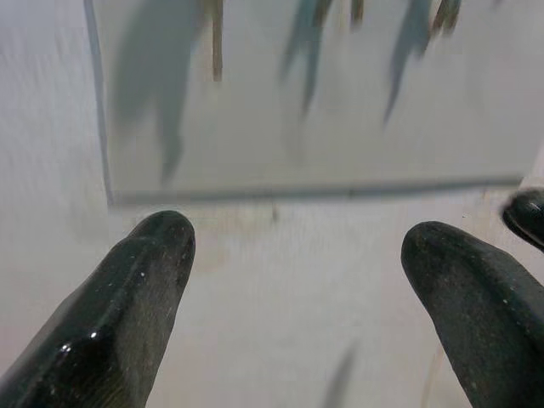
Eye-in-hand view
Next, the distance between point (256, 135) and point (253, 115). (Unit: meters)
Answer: 0.011 m
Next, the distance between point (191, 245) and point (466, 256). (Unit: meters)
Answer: 0.070 m
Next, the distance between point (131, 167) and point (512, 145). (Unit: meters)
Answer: 0.251 m
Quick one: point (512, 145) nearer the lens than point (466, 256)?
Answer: no
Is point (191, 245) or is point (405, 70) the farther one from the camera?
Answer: point (405, 70)
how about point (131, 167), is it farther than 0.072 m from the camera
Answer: yes
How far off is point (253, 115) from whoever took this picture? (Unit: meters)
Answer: 0.179 m
